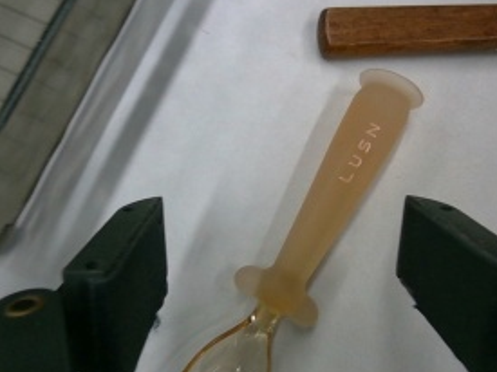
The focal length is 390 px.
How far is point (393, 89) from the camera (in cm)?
13.1
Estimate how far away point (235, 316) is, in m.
0.125
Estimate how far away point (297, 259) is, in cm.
12.3
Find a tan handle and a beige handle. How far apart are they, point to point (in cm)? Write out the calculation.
Tan handle: pixel (369, 31), depth ≈ 12.7 cm
Beige handle: pixel (371, 127), depth ≈ 12.8 cm
Offset in the image plane ≈ 3.1 cm
Depth offset = 12.8 - 12.7 = 0.1 cm
Straight-line distance = sqrt(offset in the image plane^2 + depth offset^2) = sqrt(3.1^2 + 0.1^2) = 3.1 cm
